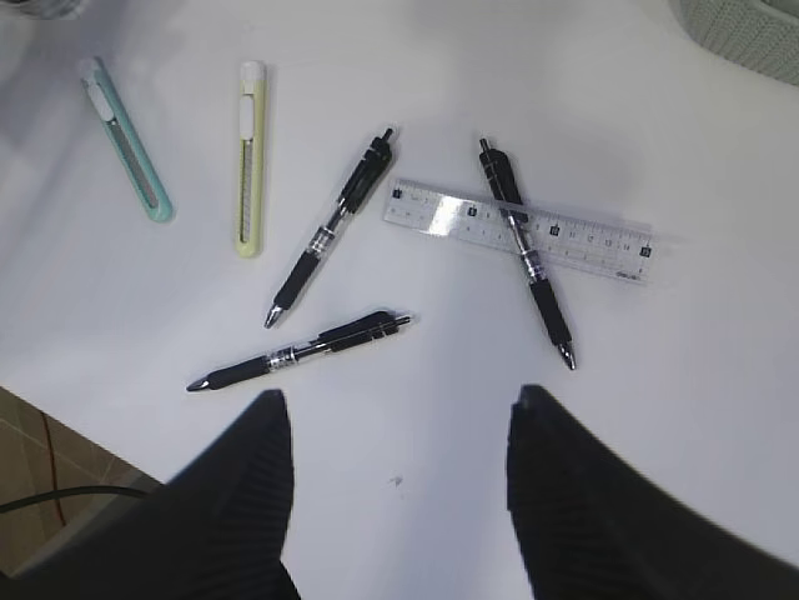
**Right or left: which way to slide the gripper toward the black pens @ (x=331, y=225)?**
Confirmed: left.

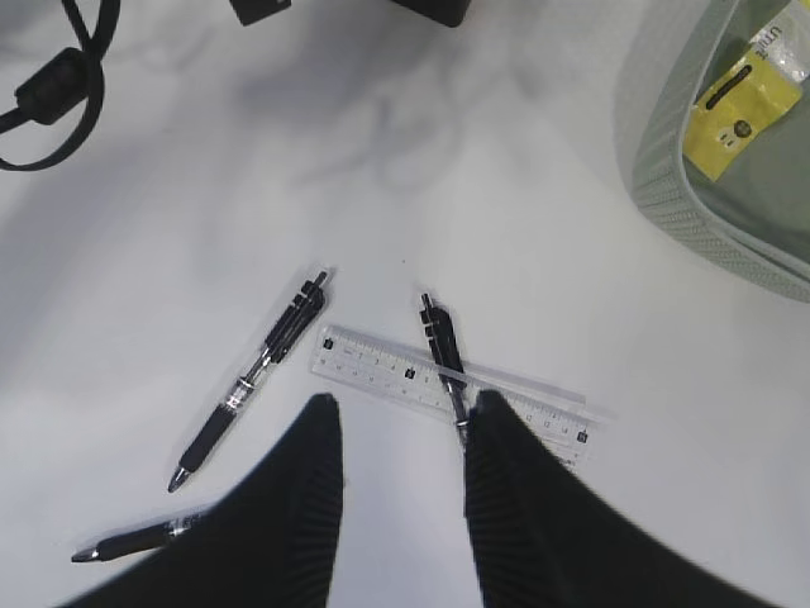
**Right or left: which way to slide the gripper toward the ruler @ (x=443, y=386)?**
Confirmed: right.

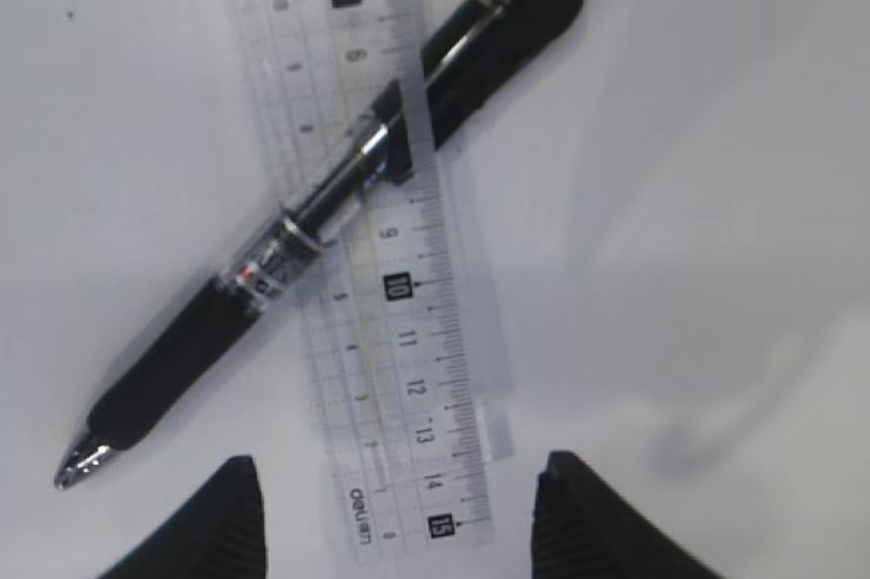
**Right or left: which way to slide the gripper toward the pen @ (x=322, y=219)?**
Confirmed: left.

